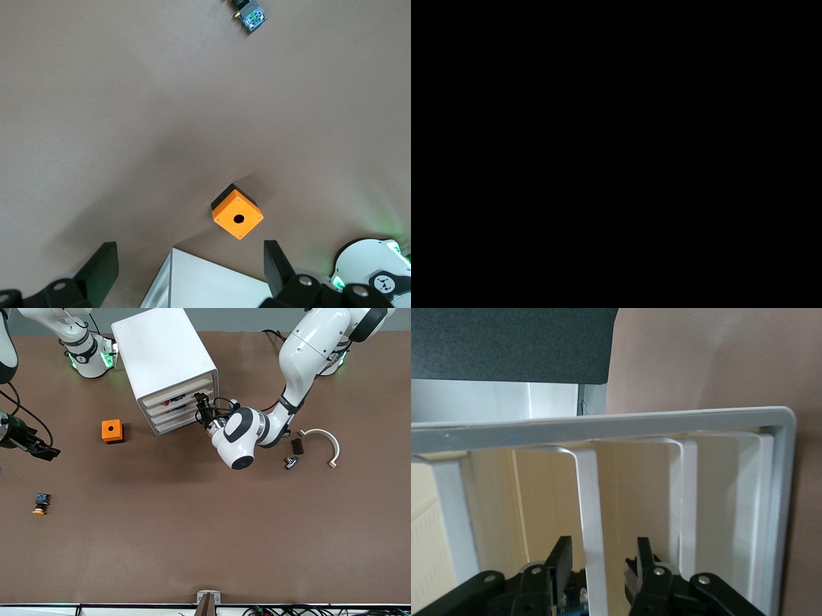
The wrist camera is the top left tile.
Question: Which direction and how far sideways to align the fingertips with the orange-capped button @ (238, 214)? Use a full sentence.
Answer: The left-right offset of the orange-capped button @ (238, 214) with respect to the end effector is 77 mm to the right.

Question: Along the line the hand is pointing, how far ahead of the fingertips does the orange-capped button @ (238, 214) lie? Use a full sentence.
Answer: Along the tool axis, the orange-capped button @ (238, 214) sits beyond the tool tip by 322 mm.

